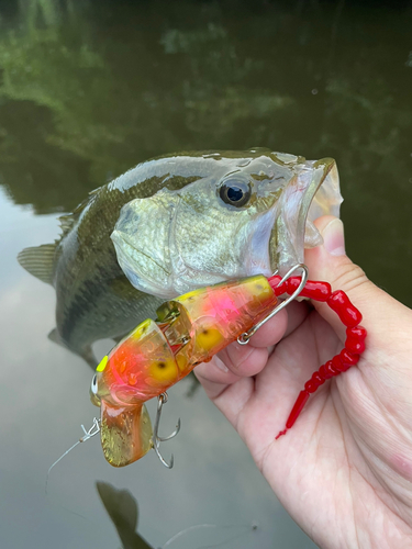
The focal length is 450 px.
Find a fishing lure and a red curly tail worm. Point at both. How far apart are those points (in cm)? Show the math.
Fishing lure: at (196, 346), depth ≈ 19.8 cm
Red curly tail worm: at (349, 342), depth ≈ 21.7 cm
Difference across the image ≈ 7.3 cm
Depth difference = 21.7 - 19.8 = 1.9 cm
Distance = √(difference across the image² + depth difference²) = √(7.3² + 1.9²) = 7.5 cm
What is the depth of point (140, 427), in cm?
21.5
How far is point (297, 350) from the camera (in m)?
0.308
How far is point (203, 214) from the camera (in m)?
0.231
